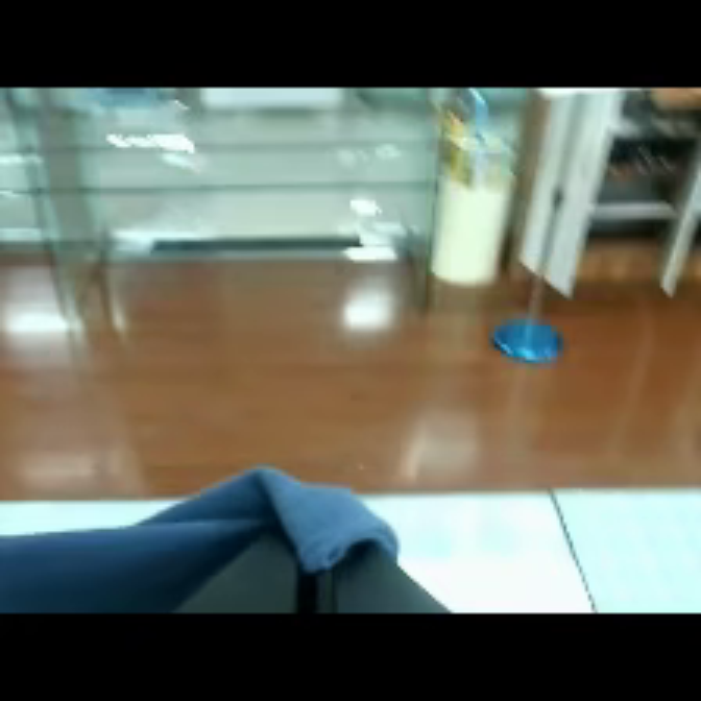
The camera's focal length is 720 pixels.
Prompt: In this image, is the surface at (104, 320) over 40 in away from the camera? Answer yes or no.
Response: yes

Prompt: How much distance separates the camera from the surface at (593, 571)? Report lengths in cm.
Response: 83.4

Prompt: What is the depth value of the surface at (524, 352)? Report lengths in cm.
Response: 119.2

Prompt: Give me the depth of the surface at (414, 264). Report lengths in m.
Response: 1.438

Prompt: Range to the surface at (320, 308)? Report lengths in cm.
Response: 130.4

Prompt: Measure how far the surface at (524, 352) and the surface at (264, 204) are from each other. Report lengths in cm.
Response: 59.3

